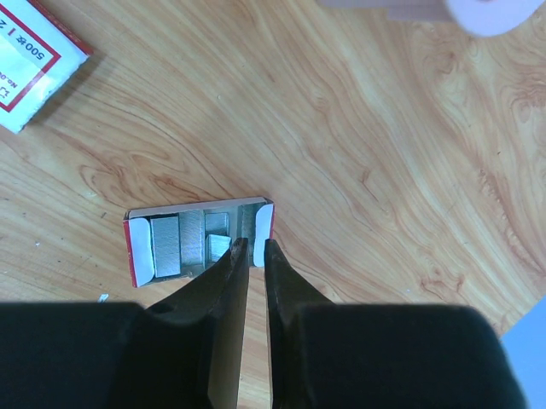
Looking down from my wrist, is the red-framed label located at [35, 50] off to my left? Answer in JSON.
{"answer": true}
